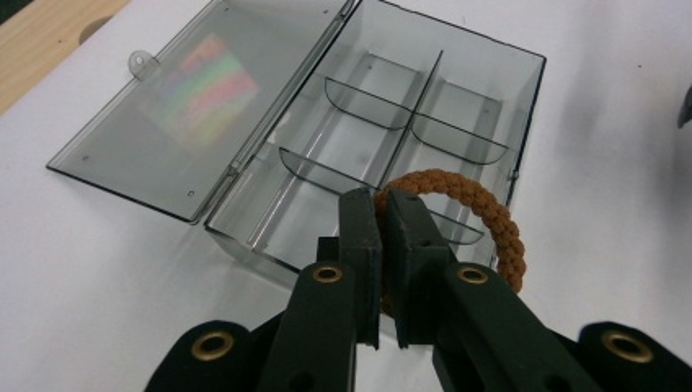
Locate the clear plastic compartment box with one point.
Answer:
(524, 123)

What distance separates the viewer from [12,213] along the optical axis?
199 mm

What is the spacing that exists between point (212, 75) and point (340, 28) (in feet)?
0.32

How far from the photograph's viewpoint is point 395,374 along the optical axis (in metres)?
0.17

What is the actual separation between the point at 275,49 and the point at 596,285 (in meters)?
0.26

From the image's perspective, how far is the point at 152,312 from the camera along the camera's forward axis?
7.10 inches

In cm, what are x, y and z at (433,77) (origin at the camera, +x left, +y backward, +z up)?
(-6.1, -24.9, 8.3)

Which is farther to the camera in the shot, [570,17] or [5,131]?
[570,17]

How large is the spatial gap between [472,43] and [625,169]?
0.13 meters

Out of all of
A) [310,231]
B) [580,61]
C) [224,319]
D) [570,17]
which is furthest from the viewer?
[570,17]

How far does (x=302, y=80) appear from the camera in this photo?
0.642 ft

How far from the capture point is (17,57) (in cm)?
27.8

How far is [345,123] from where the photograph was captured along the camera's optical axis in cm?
23.7

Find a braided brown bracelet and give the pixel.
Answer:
[480,206]

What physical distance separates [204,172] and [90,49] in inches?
5.58

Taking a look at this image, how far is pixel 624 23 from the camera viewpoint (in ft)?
0.98

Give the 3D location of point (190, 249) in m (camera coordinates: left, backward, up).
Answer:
(0.086, -0.196, -0.029)

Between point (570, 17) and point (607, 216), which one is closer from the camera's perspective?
point (607, 216)

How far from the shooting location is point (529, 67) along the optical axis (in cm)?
22.0
